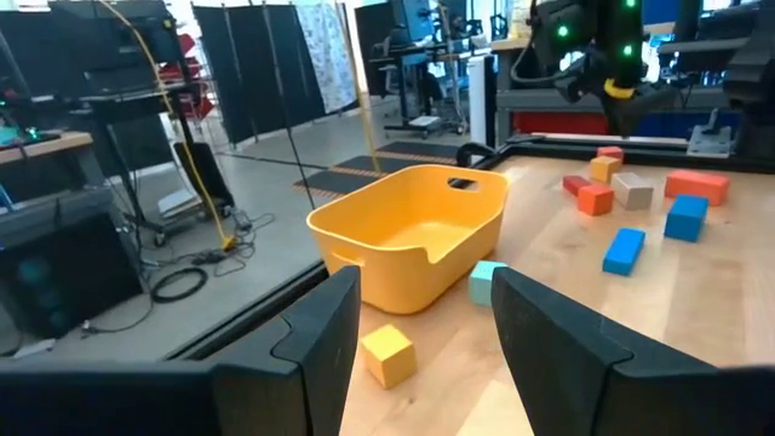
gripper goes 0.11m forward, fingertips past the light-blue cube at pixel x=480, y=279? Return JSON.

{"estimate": false}

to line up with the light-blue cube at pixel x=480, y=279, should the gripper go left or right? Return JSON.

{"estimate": "right"}

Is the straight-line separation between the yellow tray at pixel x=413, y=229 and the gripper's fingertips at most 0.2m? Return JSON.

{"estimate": false}

